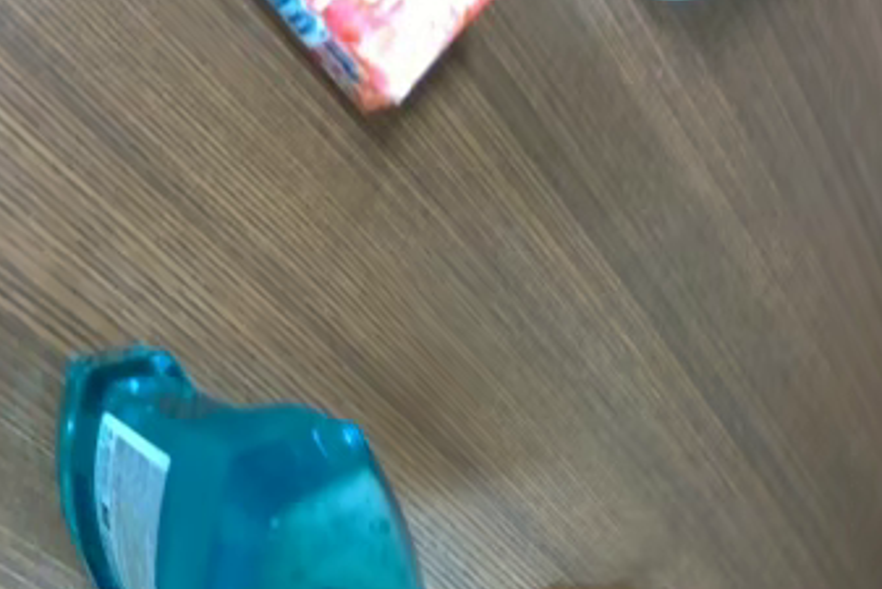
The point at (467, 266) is 0.0 centimeters above the table.
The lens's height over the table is 23.4 centimeters.
